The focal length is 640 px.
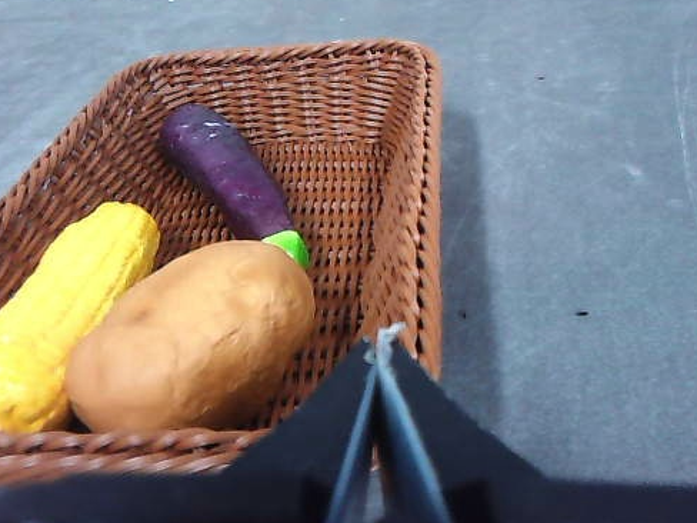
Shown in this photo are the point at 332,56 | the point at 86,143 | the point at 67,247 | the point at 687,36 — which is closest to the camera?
the point at 67,247

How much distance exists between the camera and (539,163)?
0.376m

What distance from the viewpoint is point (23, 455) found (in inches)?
7.28

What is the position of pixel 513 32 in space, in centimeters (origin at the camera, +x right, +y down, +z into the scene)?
(13.9, -19.4, 52.9)

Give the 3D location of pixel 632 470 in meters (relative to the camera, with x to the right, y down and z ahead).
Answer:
(0.099, 0.073, 0.225)

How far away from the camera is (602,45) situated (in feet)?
1.605

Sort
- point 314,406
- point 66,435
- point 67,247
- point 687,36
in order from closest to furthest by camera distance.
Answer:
point 314,406 < point 66,435 < point 67,247 < point 687,36

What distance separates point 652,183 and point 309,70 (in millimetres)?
209

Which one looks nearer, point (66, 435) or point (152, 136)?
point (66, 435)

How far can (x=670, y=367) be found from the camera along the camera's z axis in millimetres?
255

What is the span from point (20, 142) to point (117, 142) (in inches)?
6.34

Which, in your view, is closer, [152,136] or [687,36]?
[152,136]

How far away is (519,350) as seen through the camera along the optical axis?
272mm

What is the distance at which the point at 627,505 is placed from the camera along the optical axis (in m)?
0.055

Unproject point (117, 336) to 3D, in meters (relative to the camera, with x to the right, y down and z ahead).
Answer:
(-0.073, 0.024, 0.212)

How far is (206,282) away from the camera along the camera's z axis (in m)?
0.223

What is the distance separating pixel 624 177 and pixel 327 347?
0.665 ft

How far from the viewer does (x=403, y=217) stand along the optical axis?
25.4 cm

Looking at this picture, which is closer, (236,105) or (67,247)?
(67,247)

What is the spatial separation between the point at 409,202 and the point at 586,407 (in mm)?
105

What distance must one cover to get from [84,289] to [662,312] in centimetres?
24.0

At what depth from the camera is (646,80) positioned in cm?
43.7

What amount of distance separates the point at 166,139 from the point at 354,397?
29.1cm
